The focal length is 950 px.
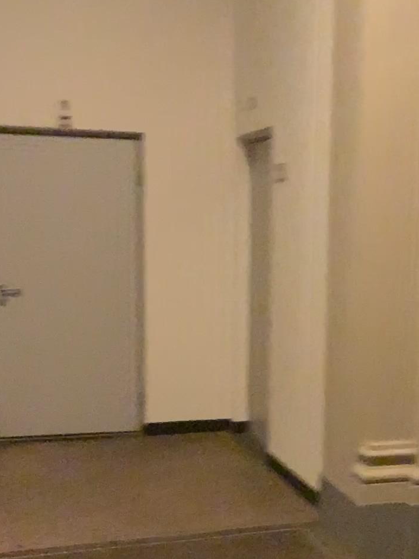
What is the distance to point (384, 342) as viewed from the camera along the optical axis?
3982 millimetres

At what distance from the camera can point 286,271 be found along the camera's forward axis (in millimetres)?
4939

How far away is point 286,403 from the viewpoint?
4.94 meters

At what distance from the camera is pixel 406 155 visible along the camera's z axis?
387cm

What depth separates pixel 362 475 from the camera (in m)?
3.94

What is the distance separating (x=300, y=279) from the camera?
184 inches

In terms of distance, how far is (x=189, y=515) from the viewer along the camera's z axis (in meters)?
4.69
